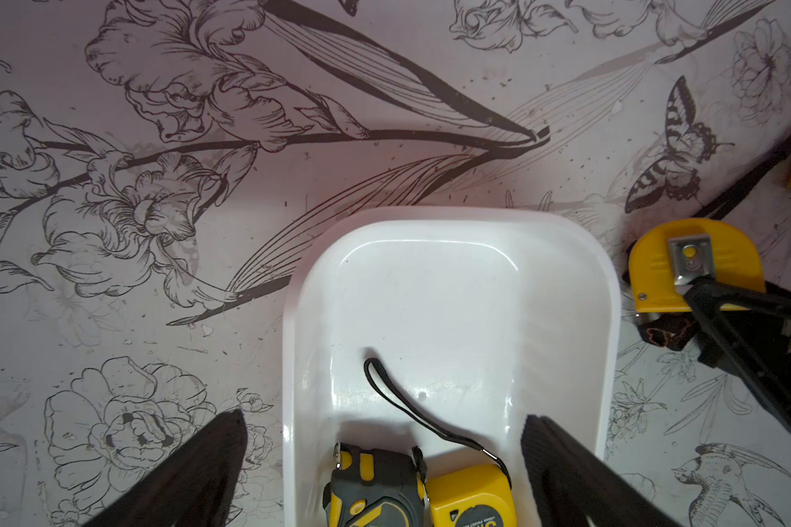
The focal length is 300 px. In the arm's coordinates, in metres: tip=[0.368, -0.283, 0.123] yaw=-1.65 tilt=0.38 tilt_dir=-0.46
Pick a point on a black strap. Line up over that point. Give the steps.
Black strap: pixel (412, 412)
Where the gripper would land: (364, 322)
Gap right in the picture ≈ 0.033 m
Gap up in the picture ≈ -0.064 m
Picture right, in the arm's axes = (cos(yaw), sin(yaw)) = (cos(-1.65), sin(-1.65)) = (-0.079, -0.997)
Picture up, in the arm's axes = (-sin(yaw), cos(yaw)) = (0.997, -0.079)
Move = gap right * picture right + gap up * picture up = 0.033 * (-0.079, -0.997) + (-0.064) * (0.997, -0.079) = (-0.066, -0.028) m
Target = tip + move = (0.368, -0.283) + (-0.066, -0.028) = (0.302, -0.311) m
Length of the move = sqrt((-0.066)^2 + (-0.028)^2) = 0.072 m
Lined up before moving (within 0.02 m)? 0.072 >= 0.02, so no
